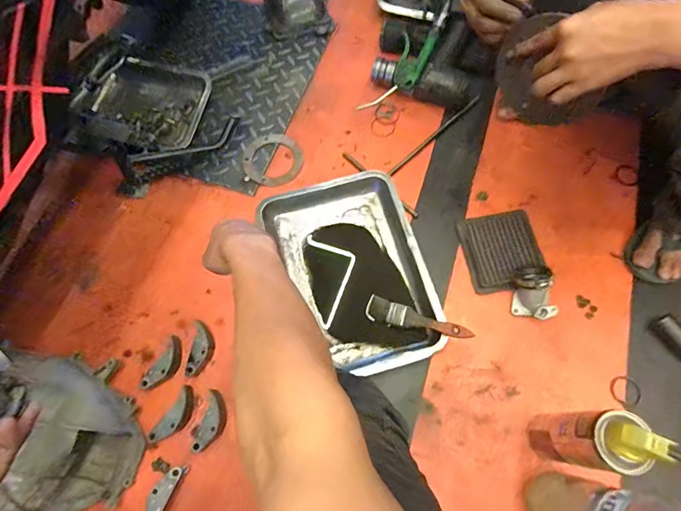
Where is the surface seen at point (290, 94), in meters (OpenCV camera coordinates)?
(-0.105, -0.353, 0.881)

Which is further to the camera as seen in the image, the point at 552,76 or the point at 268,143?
the point at 268,143

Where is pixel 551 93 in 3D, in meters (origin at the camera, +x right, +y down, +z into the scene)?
(0.245, -0.186, 0.448)

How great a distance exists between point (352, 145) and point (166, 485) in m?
0.658

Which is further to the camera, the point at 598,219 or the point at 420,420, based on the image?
the point at 598,219

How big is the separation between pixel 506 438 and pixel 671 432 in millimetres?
259

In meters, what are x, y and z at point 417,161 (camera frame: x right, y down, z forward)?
(0.158, -0.190, 0.804)

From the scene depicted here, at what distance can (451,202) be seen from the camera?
763mm

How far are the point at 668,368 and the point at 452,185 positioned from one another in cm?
47.1

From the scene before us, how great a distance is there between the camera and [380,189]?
75.3cm

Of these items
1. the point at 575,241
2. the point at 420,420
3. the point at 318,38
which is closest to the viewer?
the point at 420,420

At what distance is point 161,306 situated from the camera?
0.720 m

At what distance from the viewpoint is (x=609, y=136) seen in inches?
32.01

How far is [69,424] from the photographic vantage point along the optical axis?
605 millimetres

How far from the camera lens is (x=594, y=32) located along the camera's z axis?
1.322 ft

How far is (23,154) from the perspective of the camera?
1.542 feet

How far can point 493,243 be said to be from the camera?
28.25 inches

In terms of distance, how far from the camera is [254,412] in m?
0.238

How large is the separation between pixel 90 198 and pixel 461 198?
698 millimetres

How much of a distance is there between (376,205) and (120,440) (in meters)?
0.557

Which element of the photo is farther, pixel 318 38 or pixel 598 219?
pixel 318 38

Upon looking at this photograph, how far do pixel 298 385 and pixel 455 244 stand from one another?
1.854 ft

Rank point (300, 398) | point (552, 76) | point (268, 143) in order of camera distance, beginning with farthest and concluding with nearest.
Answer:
point (268, 143) → point (552, 76) → point (300, 398)
